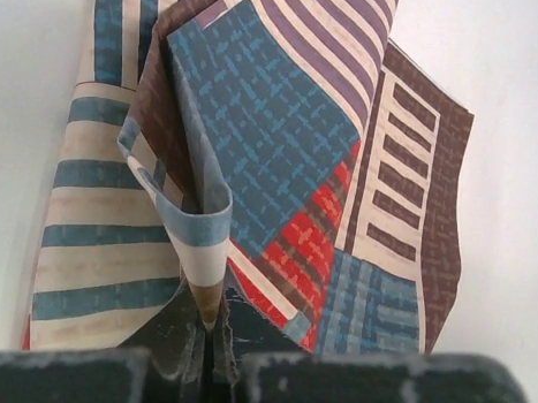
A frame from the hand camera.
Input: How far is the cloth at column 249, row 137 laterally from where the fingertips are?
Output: Right: 2 cm.
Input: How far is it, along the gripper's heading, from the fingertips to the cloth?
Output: Roughly 9 cm.
